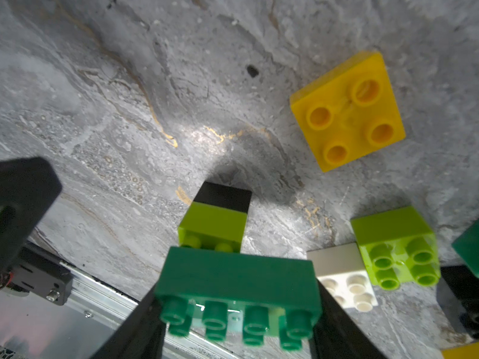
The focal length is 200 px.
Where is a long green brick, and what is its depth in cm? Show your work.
Location: (268, 288)
Opposite edges: (155, 289), (321, 307)
Size in the image = √((321 − 155)² + (307 − 289)²) = 167 px
True size ≈ 5.9 cm
Distance = focal length × true size / size in the image = 200 × 5.9 / 167 = 7.1 cm
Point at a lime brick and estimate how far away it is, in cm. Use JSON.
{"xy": [395, 237], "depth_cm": 9.6}
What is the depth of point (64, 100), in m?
0.11
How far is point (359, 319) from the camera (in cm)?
15.7
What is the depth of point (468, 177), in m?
0.09
